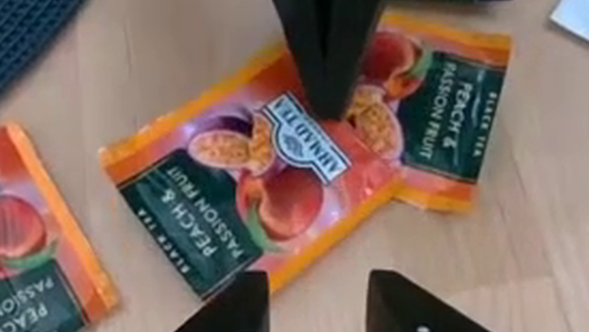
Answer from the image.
More than 10 centimeters between the camera and the spot at pixel [43, 33]? Return a boolean.
=> true
More than 10 centimeters between the camera and the spot at pixel [294, 112]? Return a boolean.
=> true
More than 9 centimeters between the camera and the spot at pixel [444, 236]? Return a boolean.
=> true
More than 50 centimeters between the camera and the spot at pixel [427, 43]? Return a boolean.
=> false
More than 41 centimeters between the camera and the spot at pixel [245, 155]? Return a boolean.
=> false
More than 10 centimeters between the camera and the spot at pixel [157, 318]? Return a boolean.
=> true
distance camera the spot at pixel [532, 311]
Answer in centimeters. Reply in plain English.
=> The spot at pixel [532, 311] lies at roughly 21.1 centimeters from the camera.
Roughly how far is the spot at pixel [427, 43] from the spot at pixel [294, 112] in the actual scene in centimeters? Reply in plain English.
=> The segment joining the spot at pixel [427, 43] and the spot at pixel [294, 112] has a length of 5.3 centimeters.
